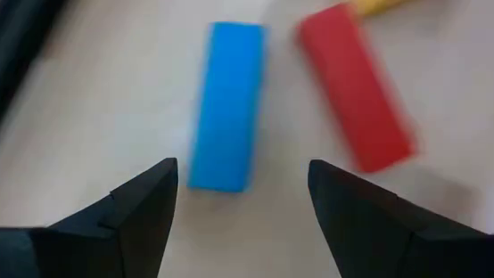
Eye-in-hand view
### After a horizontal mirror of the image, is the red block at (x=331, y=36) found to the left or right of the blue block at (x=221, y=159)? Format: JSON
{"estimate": "left"}

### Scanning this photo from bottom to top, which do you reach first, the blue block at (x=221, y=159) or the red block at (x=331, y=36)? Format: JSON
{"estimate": "the blue block"}

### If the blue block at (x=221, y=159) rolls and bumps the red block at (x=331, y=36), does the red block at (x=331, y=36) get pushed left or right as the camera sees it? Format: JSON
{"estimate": "right"}

